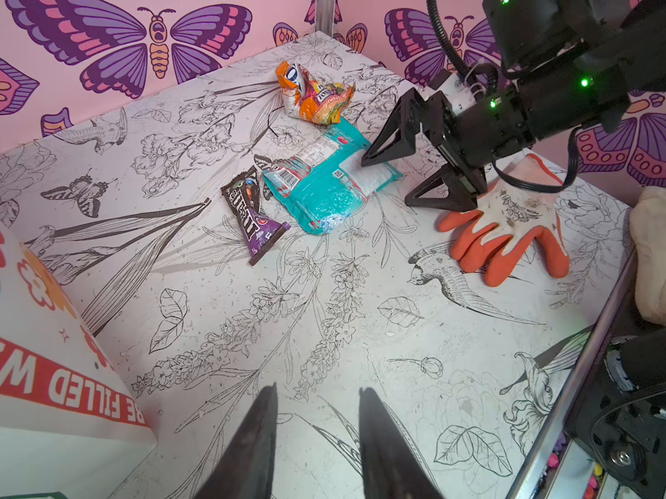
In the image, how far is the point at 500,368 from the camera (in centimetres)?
29.9

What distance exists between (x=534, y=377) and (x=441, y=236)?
173 mm

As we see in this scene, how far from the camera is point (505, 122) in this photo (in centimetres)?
25.8

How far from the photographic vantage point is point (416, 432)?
26.2 centimetres

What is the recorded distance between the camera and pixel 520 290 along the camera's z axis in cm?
34.7

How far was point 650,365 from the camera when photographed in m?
0.268

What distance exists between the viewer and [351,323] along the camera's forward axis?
0.309m

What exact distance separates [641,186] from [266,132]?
60.2 cm

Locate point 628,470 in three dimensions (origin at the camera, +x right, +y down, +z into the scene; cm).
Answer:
(24.6, 17.2, 25.0)

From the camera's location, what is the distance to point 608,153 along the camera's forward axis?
0.463 metres

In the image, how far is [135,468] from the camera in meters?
0.228

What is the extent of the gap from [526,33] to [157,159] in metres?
0.462

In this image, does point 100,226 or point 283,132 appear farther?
point 283,132

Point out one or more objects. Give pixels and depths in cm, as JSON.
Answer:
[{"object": "small brown bar wrapper", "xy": [252, 211], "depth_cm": 33.3}, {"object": "orange-and-white work glove", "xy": [508, 224], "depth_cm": 36.9}, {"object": "crumpled orange packet", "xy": [314, 97], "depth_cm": 44.4}]

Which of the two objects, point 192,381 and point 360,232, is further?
point 360,232

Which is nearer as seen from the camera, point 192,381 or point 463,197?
point 192,381

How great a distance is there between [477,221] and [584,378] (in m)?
0.185

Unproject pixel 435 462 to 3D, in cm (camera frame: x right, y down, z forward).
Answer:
(8.8, 17.4, 25.2)
